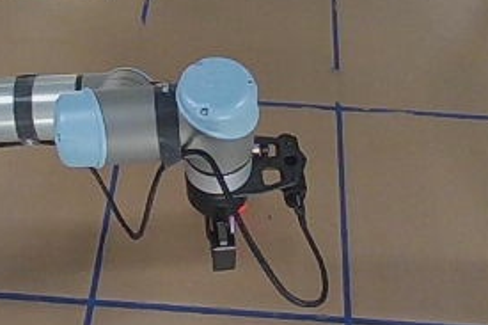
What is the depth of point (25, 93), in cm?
73.1
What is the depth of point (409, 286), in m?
1.040
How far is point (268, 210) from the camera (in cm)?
111.7
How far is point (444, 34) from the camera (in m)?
1.351
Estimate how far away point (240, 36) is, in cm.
134.5
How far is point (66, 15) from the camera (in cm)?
137.9
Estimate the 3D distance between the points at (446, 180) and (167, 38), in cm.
60.3
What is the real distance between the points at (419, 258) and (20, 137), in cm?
67.4
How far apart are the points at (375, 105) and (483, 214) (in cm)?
27.4
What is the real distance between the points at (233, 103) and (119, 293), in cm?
55.1
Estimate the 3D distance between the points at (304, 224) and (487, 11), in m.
0.654
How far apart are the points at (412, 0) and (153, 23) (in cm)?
55.5
